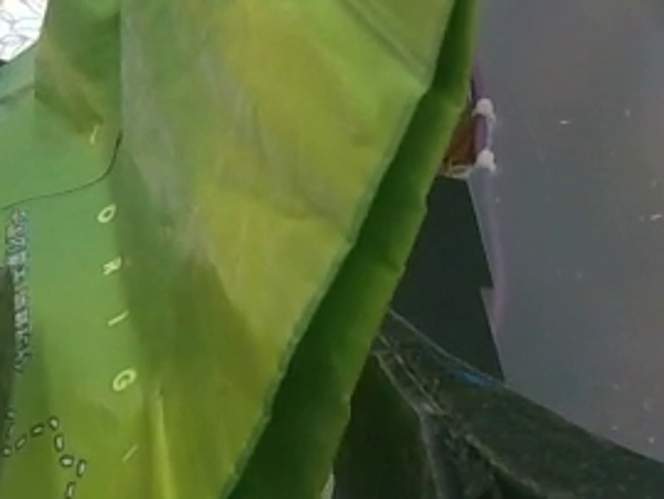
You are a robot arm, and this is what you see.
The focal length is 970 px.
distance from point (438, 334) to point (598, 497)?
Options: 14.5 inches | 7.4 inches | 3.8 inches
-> 14.5 inches
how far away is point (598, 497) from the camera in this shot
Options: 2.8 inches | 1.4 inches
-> 2.8 inches
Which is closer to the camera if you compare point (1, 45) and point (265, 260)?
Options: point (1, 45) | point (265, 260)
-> point (265, 260)
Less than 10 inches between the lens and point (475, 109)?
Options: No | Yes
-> No
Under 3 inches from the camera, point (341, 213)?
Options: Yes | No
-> No
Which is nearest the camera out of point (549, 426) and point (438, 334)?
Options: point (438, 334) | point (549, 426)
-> point (549, 426)
